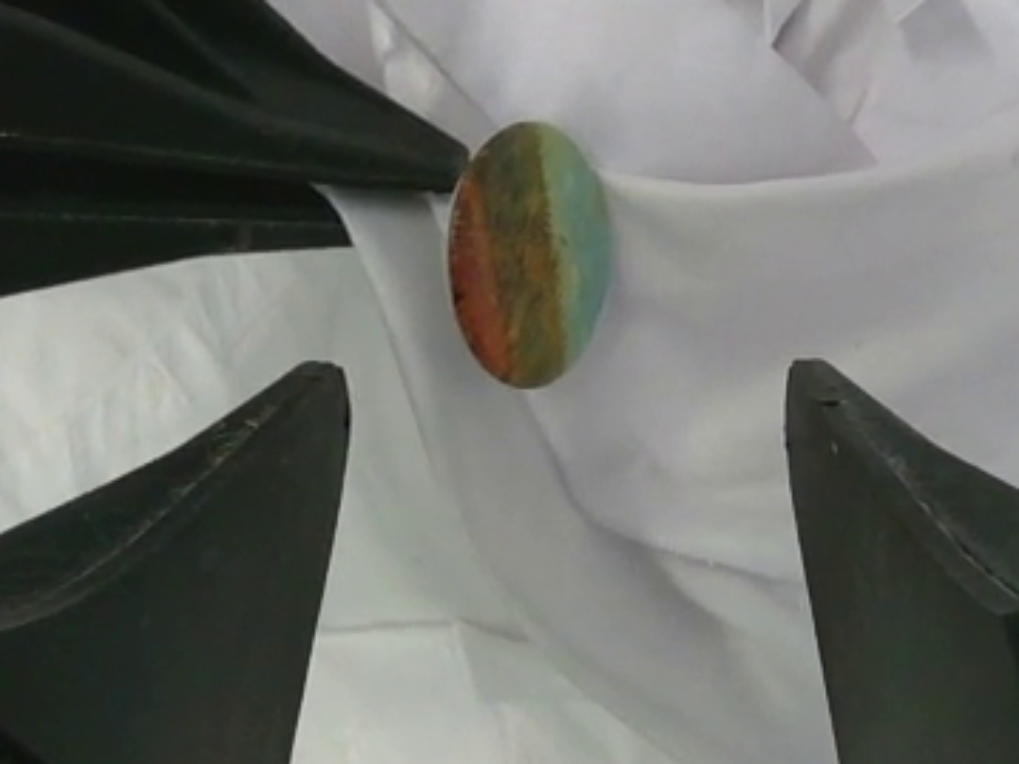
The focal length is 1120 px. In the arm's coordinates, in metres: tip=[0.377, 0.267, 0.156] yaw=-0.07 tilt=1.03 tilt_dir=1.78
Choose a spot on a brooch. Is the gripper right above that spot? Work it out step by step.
Brooch: pixel (532, 254)
Going straight down, the gripper lands at: (707, 377)
Offset right in the picture ≈ -0.017 m
Offset up in the picture ≈ 0.021 m
Picture right, in the arm's axes = (cos(yaw), sin(yaw)) = (cos(-0.07), sin(-0.07)) = (0.998, -0.070)
Picture up, in the arm's axes = (-sin(yaw), cos(yaw)) = (0.070, 0.998)
Move = offset right × picture right + offset up × picture up = -0.017 × (0.998, -0.070) + 0.021 × (0.070, 0.998) = (-0.015, 0.022) m
Target = tip + move = (0.377, 0.267) + (-0.015, 0.022) = (0.362, 0.289) m
Distance to move = √((-0.015)² + 0.022²) = 0.027 m
Lined up (within 0.02 m)? 0.027 ≥ 0.02, so no
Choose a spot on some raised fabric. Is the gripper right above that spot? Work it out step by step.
Raised fabric: pixel (884, 265)
Going straight down, the gripper lands at: (707, 377)
Offset right in the picture ≈ 0.030 m
Offset up in the picture ≈ 0.020 m
Picture right, in the arm's axes = (cos(yaw), sin(yaw)) = (cos(-0.07), sin(-0.07)) = (0.998, -0.070)
Picture up, in the arm's axes = (-sin(yaw), cos(yaw)) = (0.070, 0.998)
Move = offset right × picture right + offset up × picture up = 0.030 × (0.998, -0.070) + 0.020 × (0.070, 0.998) = (0.031, 0.018) m
Target = tip + move = (0.377, 0.267) + (0.031, 0.018) = (0.408, 0.285) m
Distance to move = √(0.031² + 0.018²) = 0.036 m
Lined up (within 0.02 m)? 0.036 ≥ 0.02, so no
